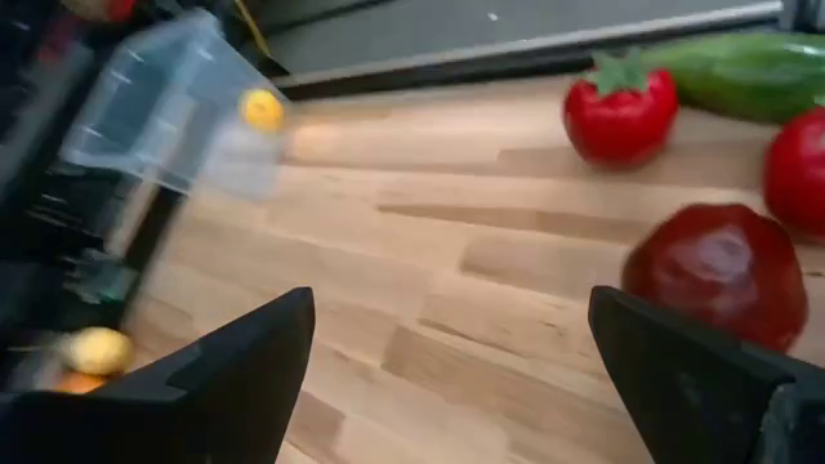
If the gripper moved a little to the right in this view, would it get closer to the cucumber near (748, 67)?
Answer: Yes
Putting the cucumber near (748, 67) and the tomato near (620, 110) in a lunchbox without changing their sideways order in the image, on which side does the cucumber near (748, 67) end up: left or right?
Answer: Right
A crop window starts centred on the image; to move it farther from the tomato near (620, 110), should it slide left or right?
Answer: Left
If the dark red apple near (722, 273) were moved to the opposite side of the gripper, would it then be to the left of the gripper from the camera's view?
Answer: Yes
Would the horizontal pixel coordinate of the centre be smaller than that of the dark red apple near (722, 273)?
Answer: Yes
